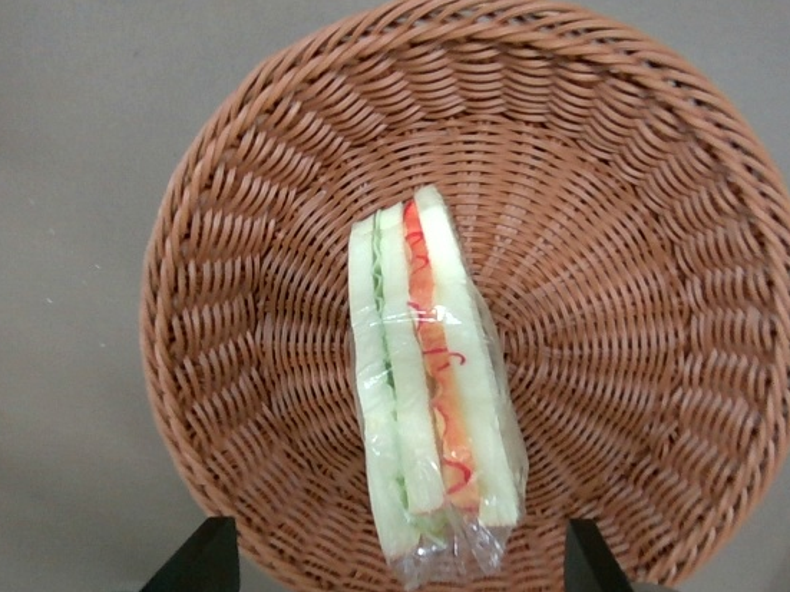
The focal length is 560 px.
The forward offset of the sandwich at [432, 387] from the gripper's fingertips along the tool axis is 0.043 m.
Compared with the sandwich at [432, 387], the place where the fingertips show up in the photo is lower.
